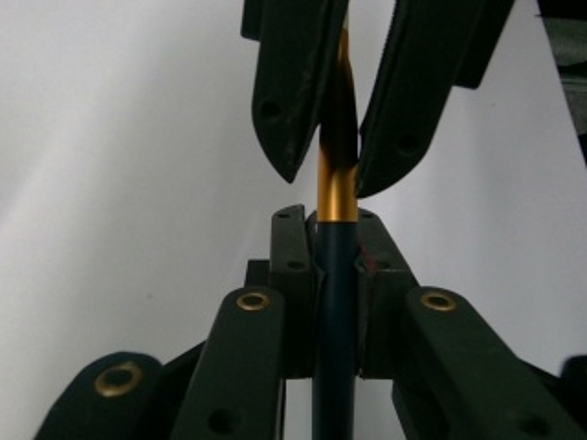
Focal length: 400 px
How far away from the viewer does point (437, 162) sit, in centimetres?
Roughly 15.2cm.
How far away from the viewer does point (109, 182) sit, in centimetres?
Roughly 14.6cm.
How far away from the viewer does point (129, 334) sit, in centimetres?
Roughly 12.0cm.
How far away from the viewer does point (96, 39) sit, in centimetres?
Roughly 18.5cm.
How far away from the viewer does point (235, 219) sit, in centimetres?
Roughly 13.9cm.
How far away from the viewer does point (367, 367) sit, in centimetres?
Roughly 7.3cm.
